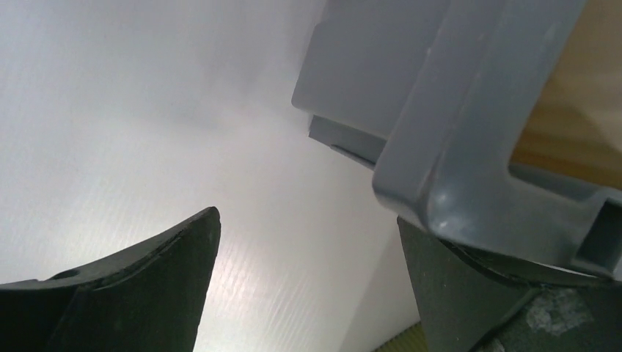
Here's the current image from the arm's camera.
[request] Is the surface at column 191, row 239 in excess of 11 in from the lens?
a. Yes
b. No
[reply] b
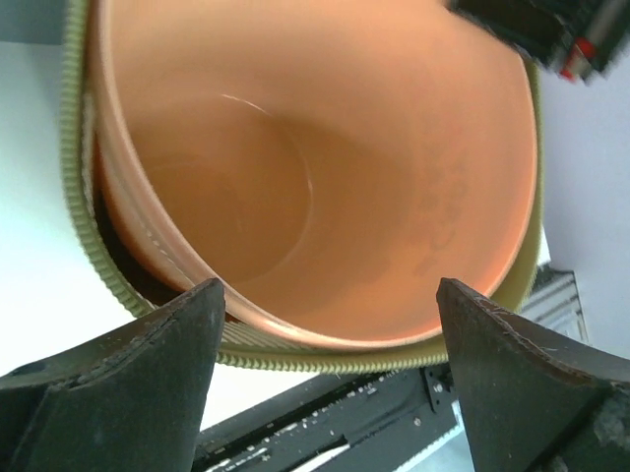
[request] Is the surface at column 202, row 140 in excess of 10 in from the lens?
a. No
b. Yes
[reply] b
